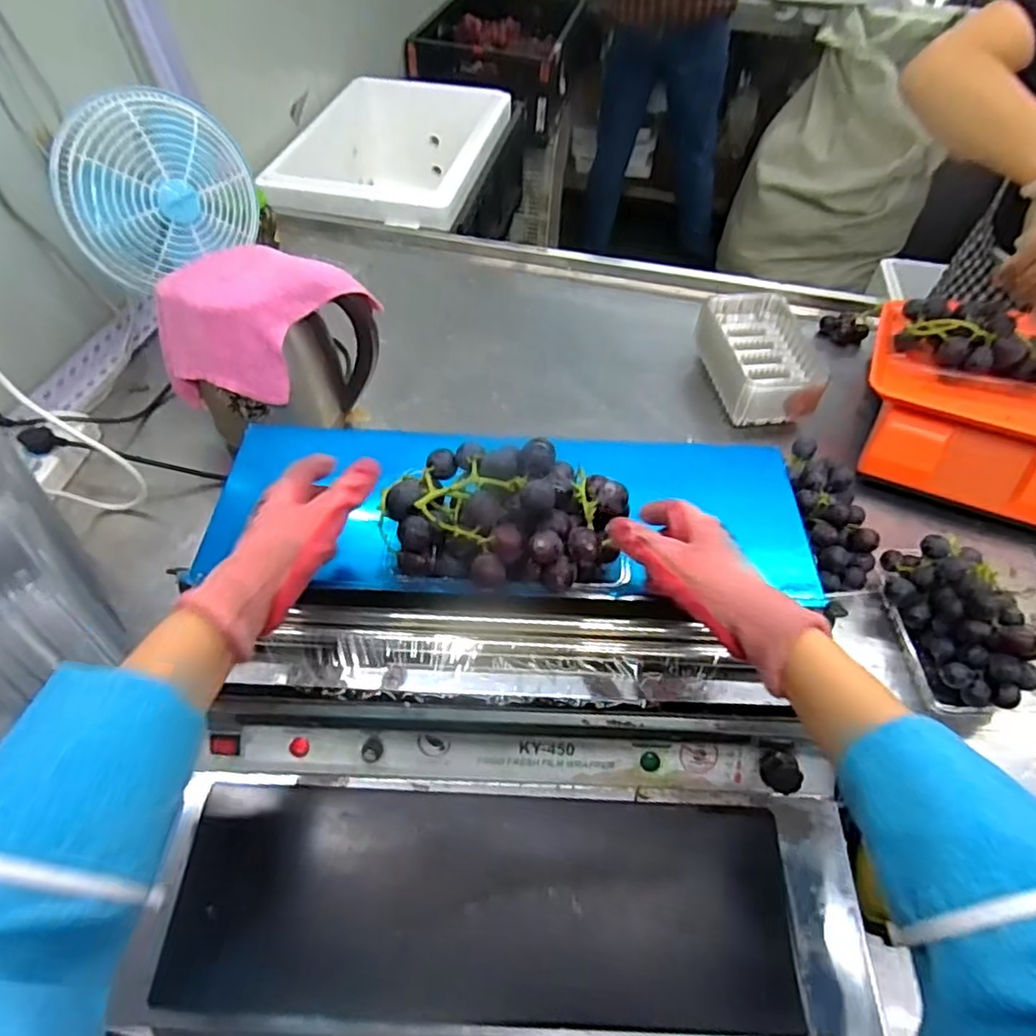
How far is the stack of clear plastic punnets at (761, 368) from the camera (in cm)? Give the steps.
Endpoints: (761, 293), (761, 426)
True span ≈ 18.0 cm
Apparent span = 426 - 293 = 133 px
Focal length ≈ 650 px
Distance = focal length · true span / apparent span = 650 · 18.0 / 133 = 88.0 cm
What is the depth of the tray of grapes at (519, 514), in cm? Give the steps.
Endpoints: (379, 503), (629, 514)
True span ≈ 18.2 cm
Apparent span = √((629 - 379)² + (514 - 503)²) = 250 px
Distance = focal length · true span / apparent span = 650 · 18.2 / 250 = 47.3 cm
